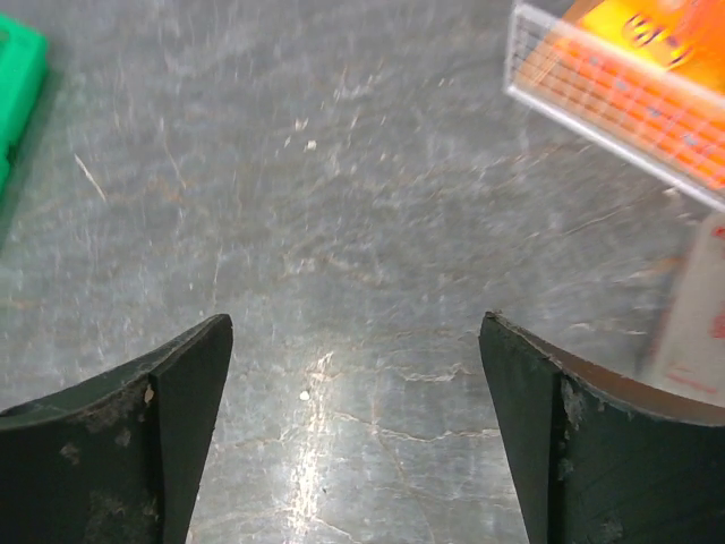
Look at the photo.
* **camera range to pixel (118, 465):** 3.2 inches.
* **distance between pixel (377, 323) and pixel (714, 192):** 9.2 inches.
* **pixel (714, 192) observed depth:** 10.9 inches.
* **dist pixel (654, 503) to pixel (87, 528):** 3.6 inches.
